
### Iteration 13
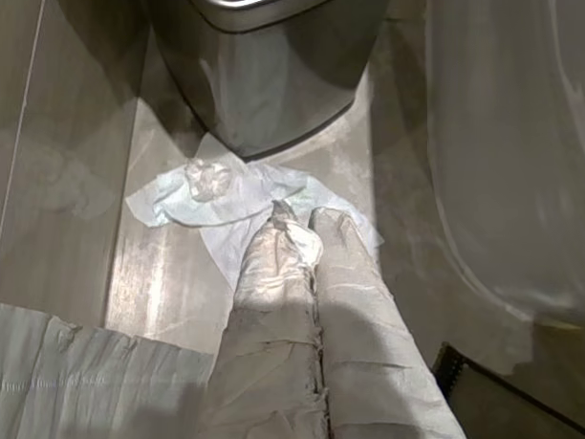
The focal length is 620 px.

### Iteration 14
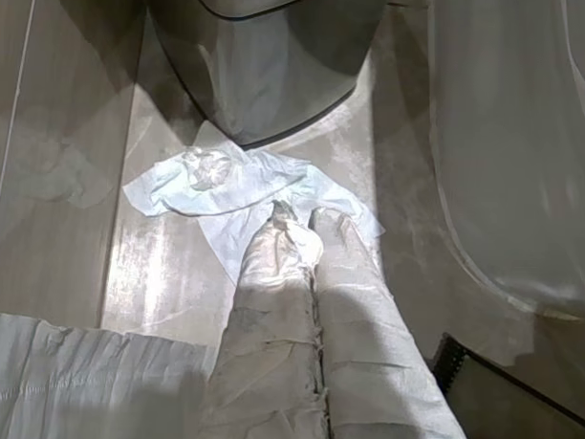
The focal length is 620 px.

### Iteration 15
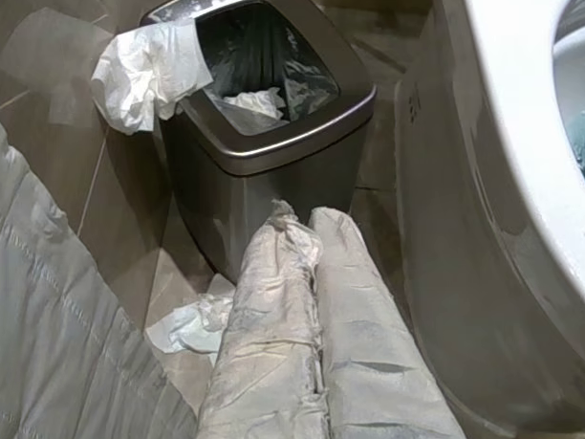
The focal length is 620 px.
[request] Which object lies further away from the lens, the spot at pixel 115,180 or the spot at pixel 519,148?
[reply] the spot at pixel 115,180
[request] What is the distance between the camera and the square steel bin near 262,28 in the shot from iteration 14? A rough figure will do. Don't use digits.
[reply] forty-five centimetres
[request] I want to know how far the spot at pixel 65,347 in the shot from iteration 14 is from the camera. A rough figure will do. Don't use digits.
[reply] twenty-three centimetres
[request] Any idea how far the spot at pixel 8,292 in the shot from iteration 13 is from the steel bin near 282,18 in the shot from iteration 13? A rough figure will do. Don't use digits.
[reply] twenty-six centimetres
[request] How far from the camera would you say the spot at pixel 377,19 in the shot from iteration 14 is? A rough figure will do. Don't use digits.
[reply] fifty-six centimetres
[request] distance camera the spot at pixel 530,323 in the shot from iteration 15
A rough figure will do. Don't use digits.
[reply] forty-five centimetres
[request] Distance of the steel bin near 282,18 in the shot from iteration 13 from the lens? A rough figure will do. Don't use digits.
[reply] forty-four centimetres
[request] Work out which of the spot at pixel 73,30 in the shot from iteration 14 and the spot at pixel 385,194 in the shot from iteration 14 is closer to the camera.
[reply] the spot at pixel 73,30 in the shot from iteration 14
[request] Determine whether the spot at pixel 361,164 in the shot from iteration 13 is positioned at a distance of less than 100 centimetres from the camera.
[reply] yep
